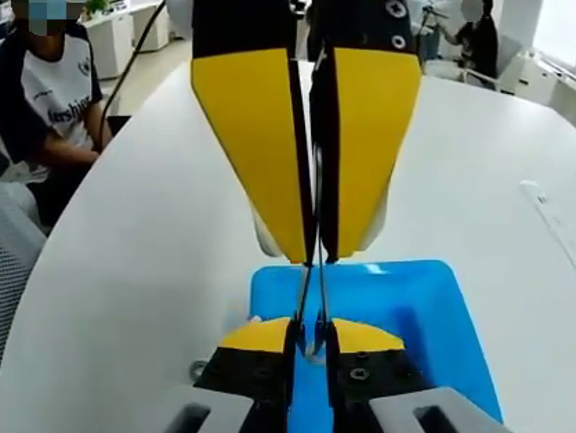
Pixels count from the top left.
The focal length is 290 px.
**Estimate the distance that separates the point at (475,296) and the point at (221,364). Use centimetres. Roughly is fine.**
22

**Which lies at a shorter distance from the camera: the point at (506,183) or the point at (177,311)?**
point at (177,311)

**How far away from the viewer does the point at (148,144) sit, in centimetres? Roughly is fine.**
34

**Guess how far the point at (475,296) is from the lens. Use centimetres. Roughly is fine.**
20

